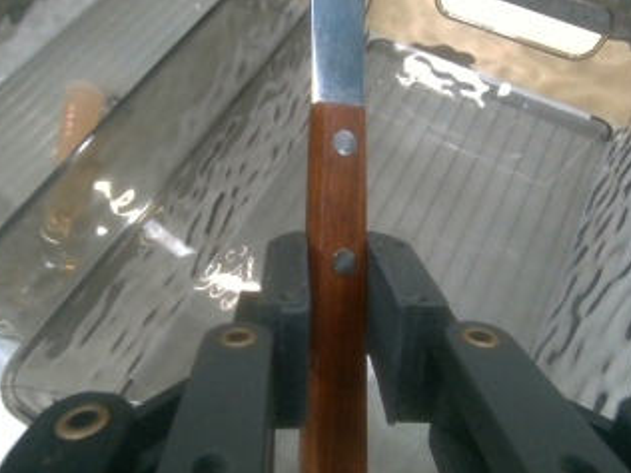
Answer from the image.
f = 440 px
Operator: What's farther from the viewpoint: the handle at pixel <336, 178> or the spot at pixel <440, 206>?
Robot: the spot at pixel <440, 206>
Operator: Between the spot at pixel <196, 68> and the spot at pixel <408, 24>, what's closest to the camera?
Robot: the spot at pixel <196, 68>
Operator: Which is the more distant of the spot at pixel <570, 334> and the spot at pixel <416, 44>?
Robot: the spot at pixel <416, 44>
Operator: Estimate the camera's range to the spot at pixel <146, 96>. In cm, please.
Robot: 16.5 cm
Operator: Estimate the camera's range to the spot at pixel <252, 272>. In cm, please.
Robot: 21.0 cm
